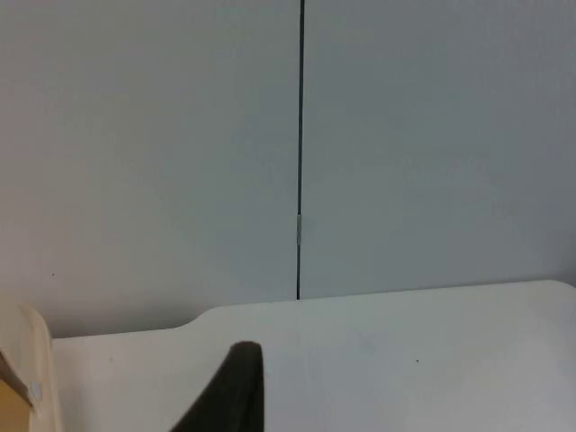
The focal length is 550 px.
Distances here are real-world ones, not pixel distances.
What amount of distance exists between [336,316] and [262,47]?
1.180ft

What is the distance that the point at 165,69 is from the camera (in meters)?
0.509

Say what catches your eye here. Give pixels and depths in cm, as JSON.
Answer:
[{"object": "table", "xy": [405, 361], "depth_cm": 65.9}, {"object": "grey partition", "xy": [432, 135], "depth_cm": 59.5}]

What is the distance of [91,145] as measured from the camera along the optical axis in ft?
1.804

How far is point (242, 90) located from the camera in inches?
20.93

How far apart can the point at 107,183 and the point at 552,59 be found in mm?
472

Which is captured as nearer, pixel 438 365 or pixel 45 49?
pixel 45 49

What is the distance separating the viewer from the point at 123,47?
0.491m

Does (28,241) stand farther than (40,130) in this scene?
Yes

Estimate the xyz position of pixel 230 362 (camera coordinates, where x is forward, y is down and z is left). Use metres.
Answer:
(0.103, 0.024, 0.010)

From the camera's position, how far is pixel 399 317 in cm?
71.5

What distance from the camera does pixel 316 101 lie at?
0.549 m

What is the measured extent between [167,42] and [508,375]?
1.696 feet

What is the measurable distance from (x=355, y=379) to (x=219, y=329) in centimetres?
18.2

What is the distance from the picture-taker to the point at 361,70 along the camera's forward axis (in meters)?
0.534

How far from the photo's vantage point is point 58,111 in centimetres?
52.2

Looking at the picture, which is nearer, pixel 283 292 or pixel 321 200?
pixel 321 200

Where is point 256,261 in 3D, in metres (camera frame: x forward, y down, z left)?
(0.683, 0.037, 0.037)
